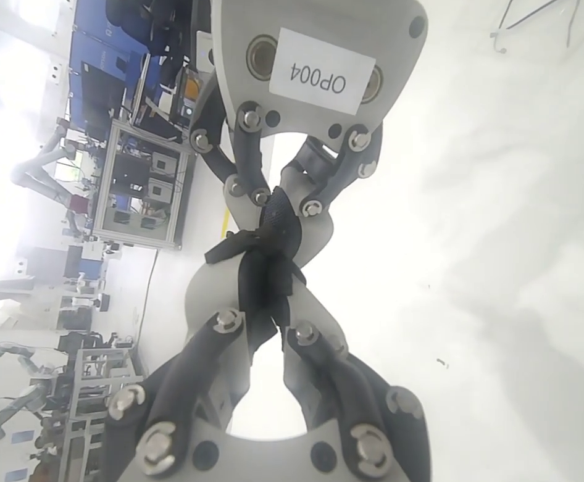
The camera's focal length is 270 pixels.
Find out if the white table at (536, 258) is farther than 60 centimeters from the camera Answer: No.
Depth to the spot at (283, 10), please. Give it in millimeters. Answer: 90 millimeters.
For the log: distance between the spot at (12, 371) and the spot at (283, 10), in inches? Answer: 251.7 inches.
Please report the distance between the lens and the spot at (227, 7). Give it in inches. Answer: 3.4 inches.
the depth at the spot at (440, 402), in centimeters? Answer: 27.6 centimeters.
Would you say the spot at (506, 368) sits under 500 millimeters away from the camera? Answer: Yes.
